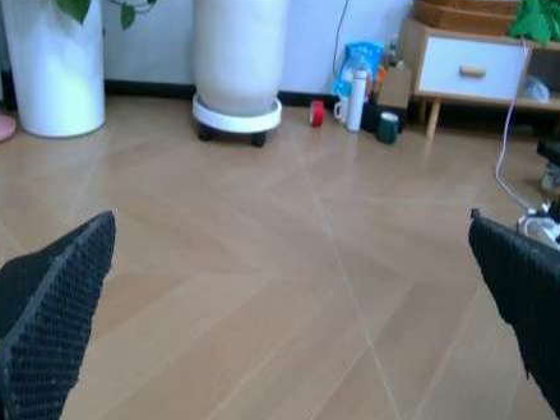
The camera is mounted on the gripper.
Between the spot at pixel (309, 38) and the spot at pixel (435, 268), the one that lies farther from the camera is the spot at pixel (309, 38).
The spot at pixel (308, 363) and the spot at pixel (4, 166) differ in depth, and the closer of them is the spot at pixel (308, 363).
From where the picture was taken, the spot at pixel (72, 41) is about 4.9 ft away.
